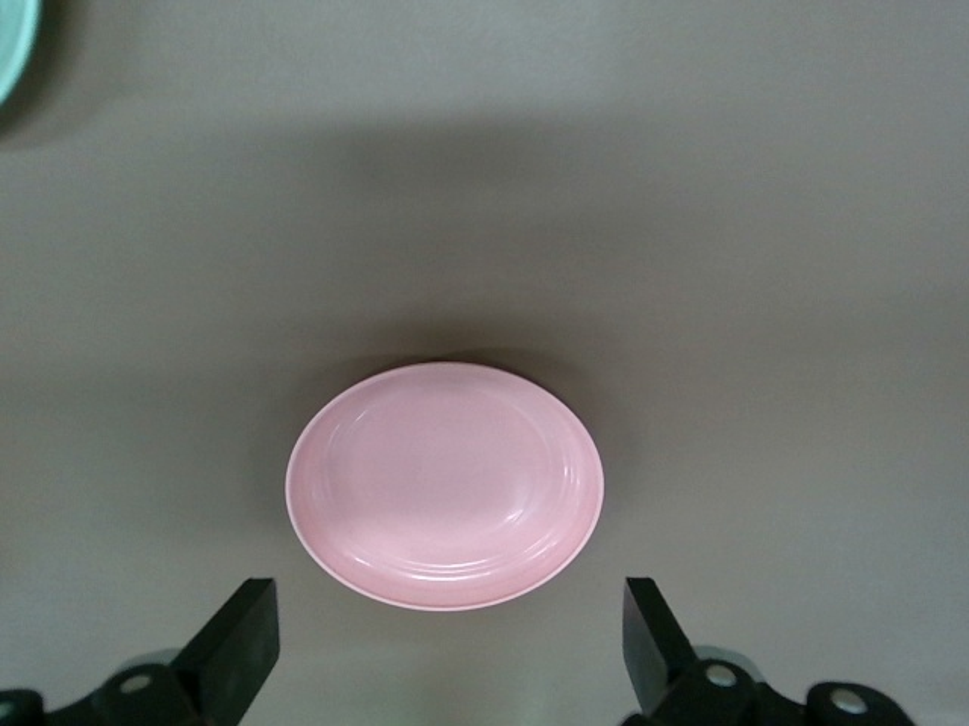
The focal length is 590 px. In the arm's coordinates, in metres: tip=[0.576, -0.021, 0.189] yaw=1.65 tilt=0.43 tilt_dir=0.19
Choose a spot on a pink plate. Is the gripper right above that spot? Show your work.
Pink plate: pixel (442, 484)
Spot straight below the gripper: (451, 310)
Error right in the picture ≈ -0.012 m
Error up in the picture ≈ -0.122 m
Picture right, in the arm's axes = (cos(yaw), sin(yaw)) = (cos(1.65), sin(1.65)) = (-0.079, 0.997)
Picture up, in the arm's axes = (-sin(yaw), cos(yaw)) = (-0.997, -0.079)
Move = error right · picture right + error up · picture up = -0.012 · (-0.079, 0.997) + (-0.122) · (-0.997, -0.079) = (0.123, -0.002) m
New position = tip + move = (0.576, -0.021) + (0.123, -0.002) = (0.699, -0.023) m
Distance to move = √(0.123² + (-0.002)²) = 0.123 m
Lined up (within 0.02 m)? 0.123 ≥ 0.02, so no
